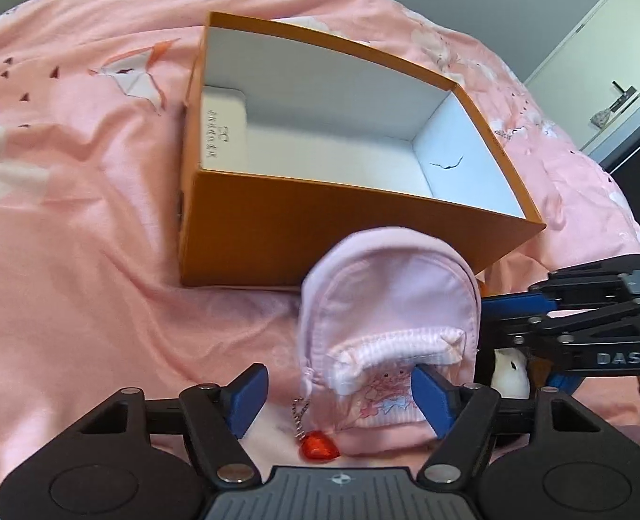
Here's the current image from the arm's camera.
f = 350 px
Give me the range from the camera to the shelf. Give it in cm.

no shelf in this image

So which is further, the surface at (213, 458) or the small pink backpack pouch?

small pink backpack pouch

what depth is the surface at (473, 467) at
Give it in cm.

5.6

Please tell me the depth of the surface at (86, 214) as seen from the camera. Give it in cm.

20.8

